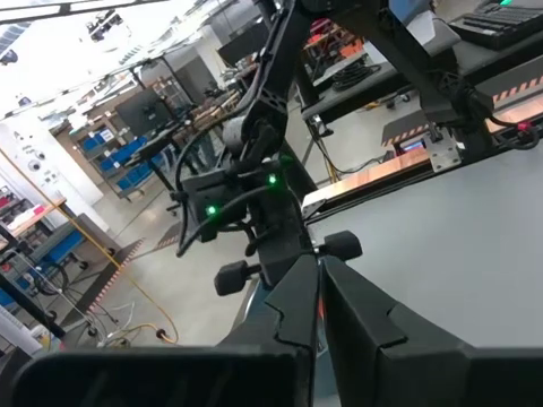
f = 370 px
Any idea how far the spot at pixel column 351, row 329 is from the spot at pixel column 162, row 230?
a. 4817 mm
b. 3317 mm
a.
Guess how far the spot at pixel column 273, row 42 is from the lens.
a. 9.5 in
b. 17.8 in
b.
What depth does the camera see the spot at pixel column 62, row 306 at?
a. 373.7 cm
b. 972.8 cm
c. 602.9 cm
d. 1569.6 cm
a.
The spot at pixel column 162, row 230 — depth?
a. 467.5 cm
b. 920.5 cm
a.
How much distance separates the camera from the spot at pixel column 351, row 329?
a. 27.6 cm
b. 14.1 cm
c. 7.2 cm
c.
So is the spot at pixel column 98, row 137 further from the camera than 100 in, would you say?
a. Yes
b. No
a.
